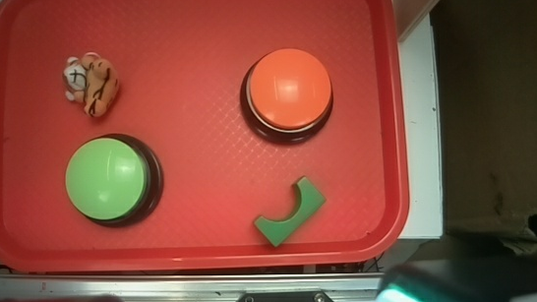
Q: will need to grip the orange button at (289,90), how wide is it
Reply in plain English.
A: roughly 7.5 cm
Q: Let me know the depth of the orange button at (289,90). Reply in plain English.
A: That's 28.2 cm.
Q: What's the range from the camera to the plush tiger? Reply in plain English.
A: It's 28.1 cm away.
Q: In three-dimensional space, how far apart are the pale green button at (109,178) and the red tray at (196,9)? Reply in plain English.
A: Approximately 18.7 cm.
